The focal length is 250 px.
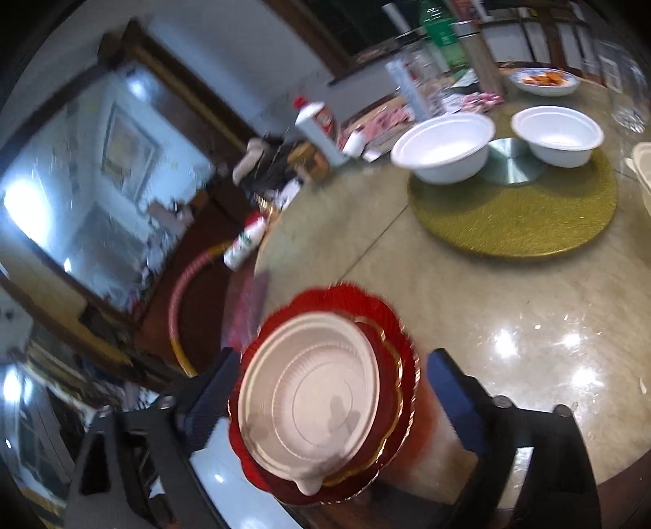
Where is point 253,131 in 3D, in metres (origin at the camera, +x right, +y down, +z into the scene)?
(-0.573, -1.074, 1.522)

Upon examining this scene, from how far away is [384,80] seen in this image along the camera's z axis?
1190mm

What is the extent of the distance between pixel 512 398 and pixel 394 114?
0.585 meters

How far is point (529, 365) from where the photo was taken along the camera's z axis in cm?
15.6

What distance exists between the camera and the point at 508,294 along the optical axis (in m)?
0.201

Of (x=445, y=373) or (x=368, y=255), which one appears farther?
(x=368, y=255)

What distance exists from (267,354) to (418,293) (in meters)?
0.176

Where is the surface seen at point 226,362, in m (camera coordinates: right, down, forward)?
(-0.046, 0.036, 0.098)

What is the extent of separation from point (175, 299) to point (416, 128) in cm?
116.1

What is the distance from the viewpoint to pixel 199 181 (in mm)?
1278

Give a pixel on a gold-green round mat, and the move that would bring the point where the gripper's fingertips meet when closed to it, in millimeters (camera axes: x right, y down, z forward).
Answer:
[512,227], offset (191, -92, 82)

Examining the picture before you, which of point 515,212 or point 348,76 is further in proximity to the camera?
point 348,76

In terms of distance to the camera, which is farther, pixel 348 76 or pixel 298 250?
pixel 348 76

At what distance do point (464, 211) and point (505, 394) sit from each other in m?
0.207

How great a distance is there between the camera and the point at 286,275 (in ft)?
1.467

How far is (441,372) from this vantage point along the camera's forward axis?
96 mm

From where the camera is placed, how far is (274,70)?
1276 millimetres

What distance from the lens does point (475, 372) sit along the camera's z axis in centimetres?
18.7
